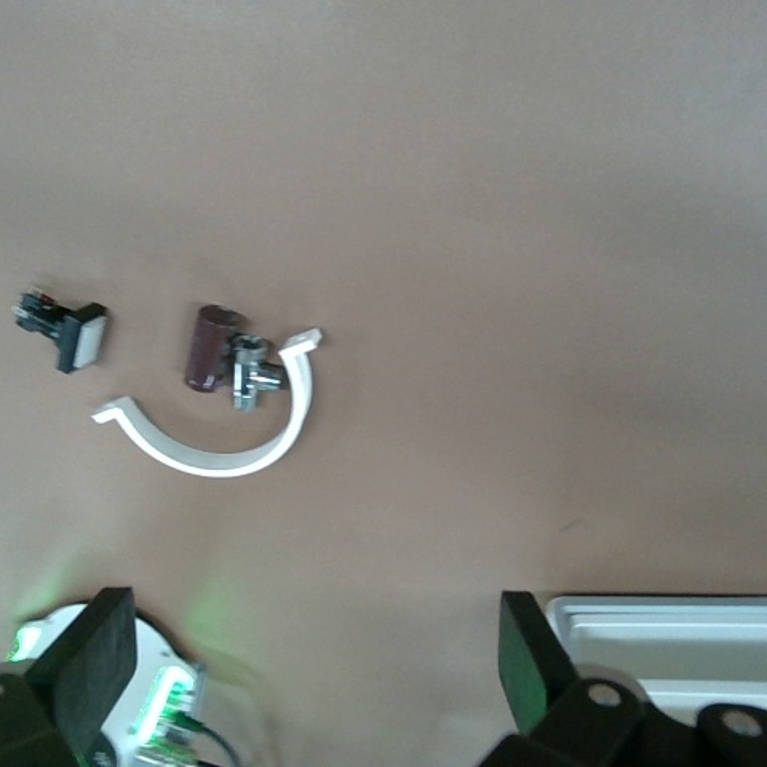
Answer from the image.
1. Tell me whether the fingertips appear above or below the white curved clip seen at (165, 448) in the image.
Below.
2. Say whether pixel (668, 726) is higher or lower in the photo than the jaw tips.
Lower.
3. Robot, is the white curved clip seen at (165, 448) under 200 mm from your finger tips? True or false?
False.
